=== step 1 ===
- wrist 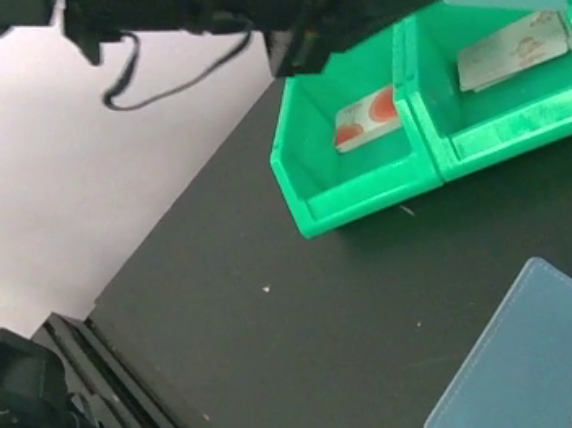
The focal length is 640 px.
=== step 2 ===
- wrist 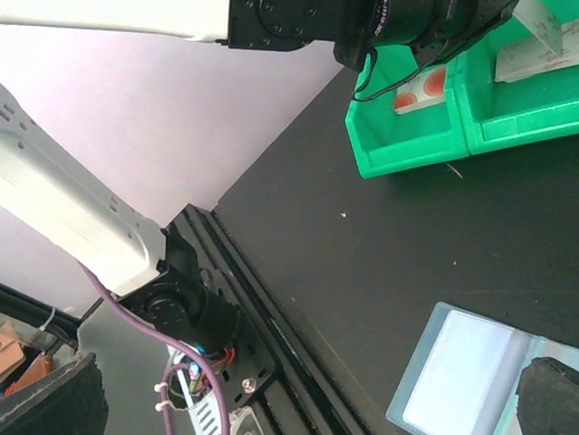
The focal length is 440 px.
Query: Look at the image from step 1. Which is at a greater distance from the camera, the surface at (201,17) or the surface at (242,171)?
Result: surface at (242,171)
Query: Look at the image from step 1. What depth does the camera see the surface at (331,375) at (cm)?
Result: 43.6
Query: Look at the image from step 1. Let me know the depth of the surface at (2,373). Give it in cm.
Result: 40.8
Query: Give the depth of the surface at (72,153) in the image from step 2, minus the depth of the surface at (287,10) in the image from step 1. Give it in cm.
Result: 34.9
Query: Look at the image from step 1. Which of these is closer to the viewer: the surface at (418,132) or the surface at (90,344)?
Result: surface at (418,132)
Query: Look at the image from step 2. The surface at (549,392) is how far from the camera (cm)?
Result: 8.1
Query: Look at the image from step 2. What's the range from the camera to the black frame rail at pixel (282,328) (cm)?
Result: 48.0
